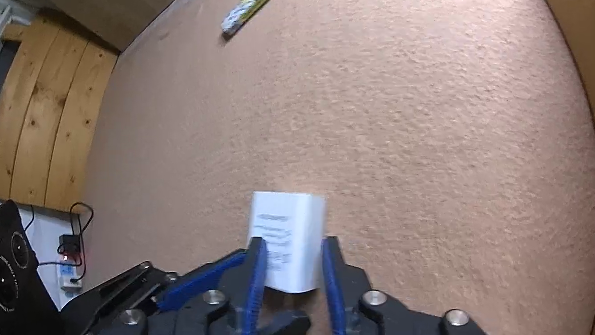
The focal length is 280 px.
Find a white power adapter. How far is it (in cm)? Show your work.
Position in the image: (287, 237)
Opposite edges: (281, 292), (288, 192)
Apparent span = √((288 - 281)² + (292 - 192)²) = 100 px
Actual span ≈ 4.7 cm
Depth = focal length × actual span / apparent span = 280 × 4.7 / 100 = 13.2 cm
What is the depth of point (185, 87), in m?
0.253
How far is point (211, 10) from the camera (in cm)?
26.6
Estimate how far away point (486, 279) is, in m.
0.089
